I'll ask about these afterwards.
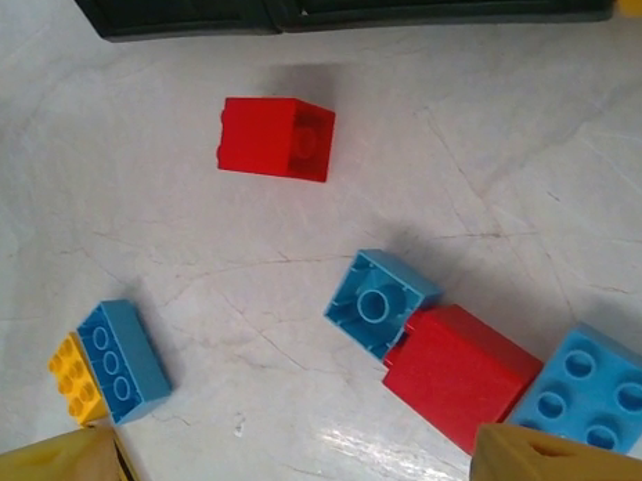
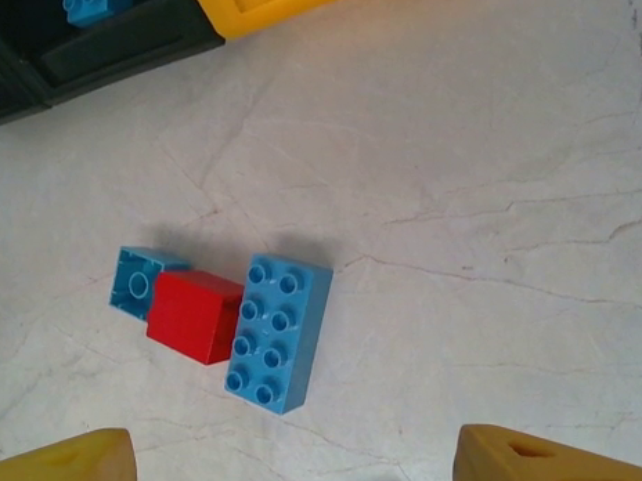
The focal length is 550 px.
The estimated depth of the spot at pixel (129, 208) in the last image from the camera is 11.7 inches.
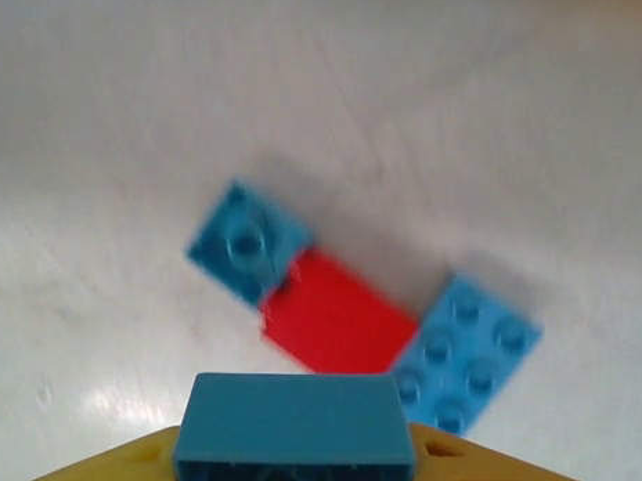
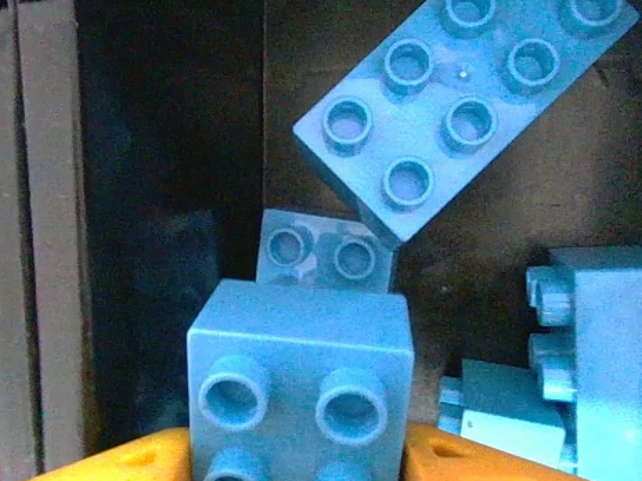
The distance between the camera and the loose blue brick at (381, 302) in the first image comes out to 8.5 inches.
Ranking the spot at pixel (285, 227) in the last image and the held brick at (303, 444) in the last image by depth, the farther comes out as the spot at pixel (285, 227) in the last image.
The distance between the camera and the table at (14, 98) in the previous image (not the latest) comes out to 8.2 inches.
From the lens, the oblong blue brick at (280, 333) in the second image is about 9.0 inches away.
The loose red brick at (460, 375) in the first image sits 7.1 inches from the camera.
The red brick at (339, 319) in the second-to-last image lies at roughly 6.5 inches from the camera.
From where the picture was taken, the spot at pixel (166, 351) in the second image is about 11.1 inches away.
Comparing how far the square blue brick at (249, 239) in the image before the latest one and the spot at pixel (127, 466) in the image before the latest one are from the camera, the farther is the square blue brick at (249, 239) in the image before the latest one.
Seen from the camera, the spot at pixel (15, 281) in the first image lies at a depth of 15.5 inches.
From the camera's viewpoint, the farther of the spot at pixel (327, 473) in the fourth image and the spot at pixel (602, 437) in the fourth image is the spot at pixel (602, 437) in the fourth image.
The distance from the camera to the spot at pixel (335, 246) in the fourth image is 4.9 inches.
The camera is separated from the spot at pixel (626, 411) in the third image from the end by 7.4 inches.
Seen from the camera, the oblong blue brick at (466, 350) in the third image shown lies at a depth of 6.8 inches.
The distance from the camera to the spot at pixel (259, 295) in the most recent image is 3.5 inches.
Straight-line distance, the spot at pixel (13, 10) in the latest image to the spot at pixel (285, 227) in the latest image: 2.7 inches.
